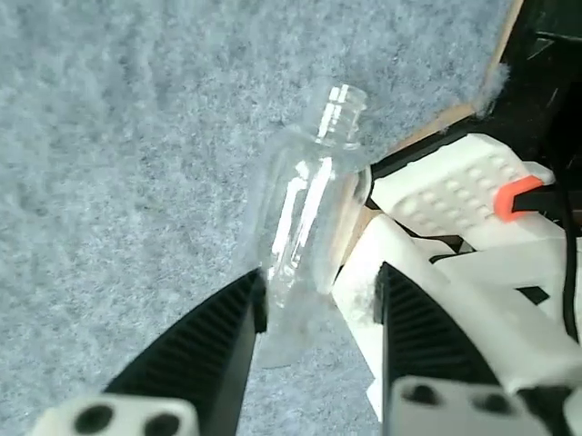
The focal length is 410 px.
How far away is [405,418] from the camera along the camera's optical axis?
7.1 cm

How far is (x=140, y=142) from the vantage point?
0.144 metres

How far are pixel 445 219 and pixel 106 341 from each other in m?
0.163

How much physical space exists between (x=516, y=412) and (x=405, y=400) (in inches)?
0.74

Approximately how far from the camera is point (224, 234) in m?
0.175

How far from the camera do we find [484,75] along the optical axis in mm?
164

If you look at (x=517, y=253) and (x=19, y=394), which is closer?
(x=517, y=253)

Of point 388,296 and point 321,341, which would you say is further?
point 321,341

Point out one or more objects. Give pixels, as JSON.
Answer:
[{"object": "uncapped clear bottle", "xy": [310, 210]}]

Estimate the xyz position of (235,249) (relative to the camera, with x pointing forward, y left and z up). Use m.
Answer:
(0.181, 0.024, -0.014)

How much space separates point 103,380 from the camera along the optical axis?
8.04 inches

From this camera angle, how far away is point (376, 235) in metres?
0.170

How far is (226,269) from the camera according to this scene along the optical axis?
0.610ft

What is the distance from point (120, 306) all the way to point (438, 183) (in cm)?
14.7

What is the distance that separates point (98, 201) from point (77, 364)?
0.091 metres

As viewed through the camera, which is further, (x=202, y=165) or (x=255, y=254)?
(x=255, y=254)

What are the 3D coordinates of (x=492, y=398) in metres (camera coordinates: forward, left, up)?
(0.076, -0.037, -0.033)

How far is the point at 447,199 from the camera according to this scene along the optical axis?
6.81 inches
